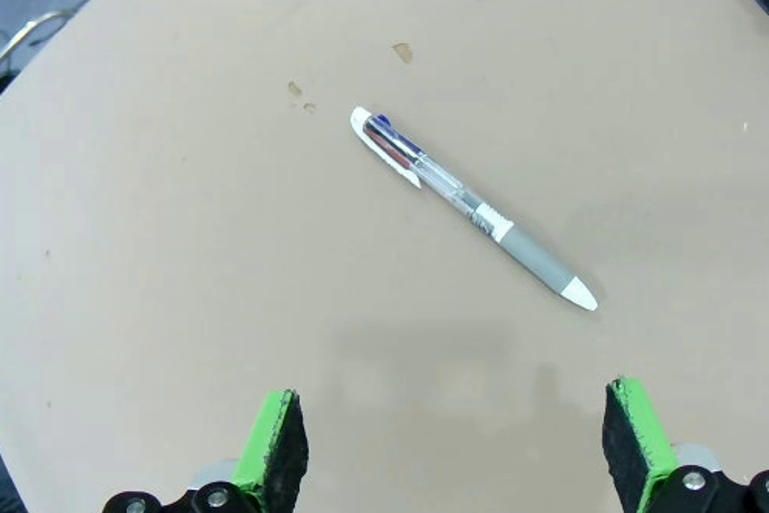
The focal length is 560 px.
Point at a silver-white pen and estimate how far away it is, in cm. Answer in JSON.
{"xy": [470, 206], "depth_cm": 24.3}
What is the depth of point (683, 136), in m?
0.240
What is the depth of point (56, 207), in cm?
28.6
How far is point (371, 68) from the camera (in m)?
0.265
